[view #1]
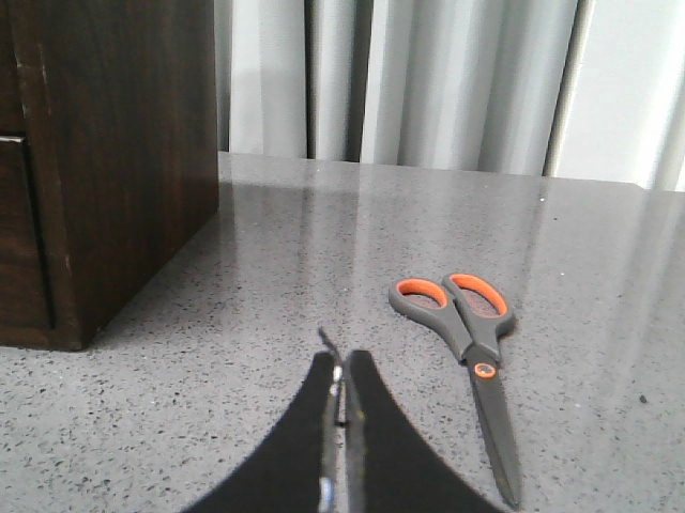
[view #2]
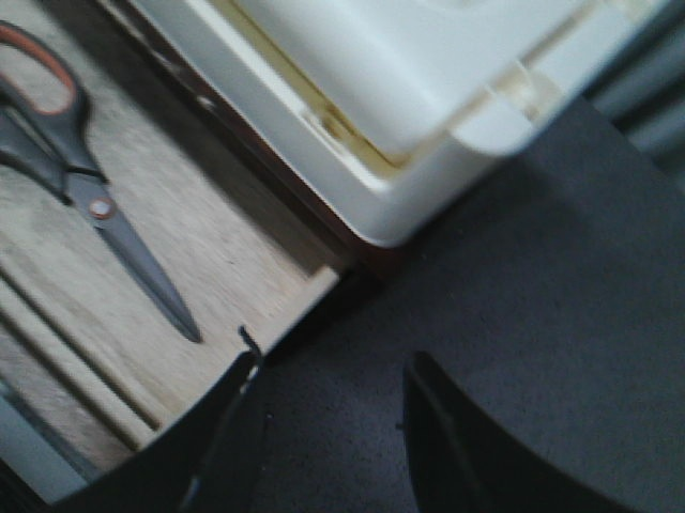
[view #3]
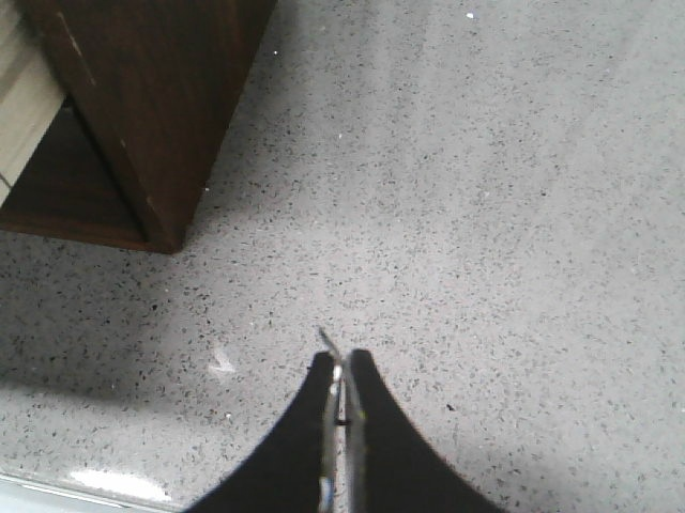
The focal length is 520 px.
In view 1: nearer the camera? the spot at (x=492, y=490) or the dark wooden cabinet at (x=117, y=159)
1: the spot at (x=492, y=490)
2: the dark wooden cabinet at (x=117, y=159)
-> 1
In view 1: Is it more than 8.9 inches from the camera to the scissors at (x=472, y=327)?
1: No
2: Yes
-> 2
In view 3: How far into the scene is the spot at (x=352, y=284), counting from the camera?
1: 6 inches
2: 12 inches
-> 2
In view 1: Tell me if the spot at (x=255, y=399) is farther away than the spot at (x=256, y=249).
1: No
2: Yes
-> 1
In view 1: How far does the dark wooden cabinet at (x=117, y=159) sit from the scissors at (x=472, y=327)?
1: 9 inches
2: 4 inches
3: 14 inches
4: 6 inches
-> 1
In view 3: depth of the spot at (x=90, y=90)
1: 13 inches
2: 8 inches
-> 2
